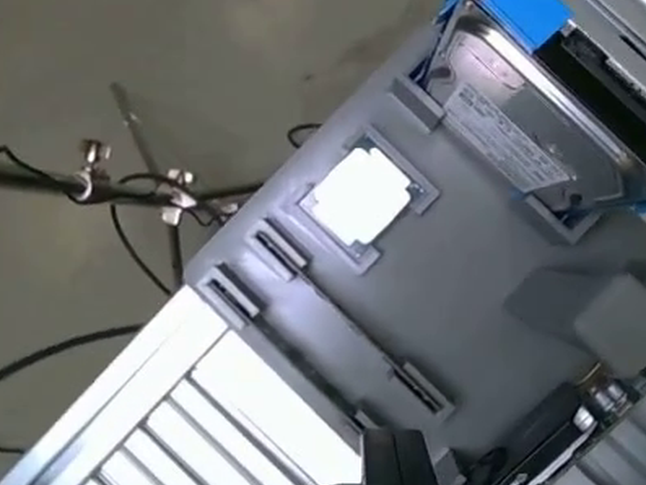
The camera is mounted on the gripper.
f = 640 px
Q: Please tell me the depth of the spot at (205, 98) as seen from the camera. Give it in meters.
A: Approx. 1.23 m.
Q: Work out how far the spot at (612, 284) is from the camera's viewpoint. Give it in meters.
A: Approx. 0.22 m.
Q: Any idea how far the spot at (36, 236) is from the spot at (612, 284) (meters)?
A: Approx. 1.21 m.
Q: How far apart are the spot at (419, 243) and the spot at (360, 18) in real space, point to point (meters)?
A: Approx. 0.96 m.
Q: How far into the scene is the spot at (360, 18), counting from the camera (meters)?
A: Approx. 1.21 m.
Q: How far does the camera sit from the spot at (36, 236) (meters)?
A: Approx. 1.24 m.
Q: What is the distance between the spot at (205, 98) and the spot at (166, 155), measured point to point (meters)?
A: Approx. 0.13 m.
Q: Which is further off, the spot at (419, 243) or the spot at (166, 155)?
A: The spot at (166, 155).
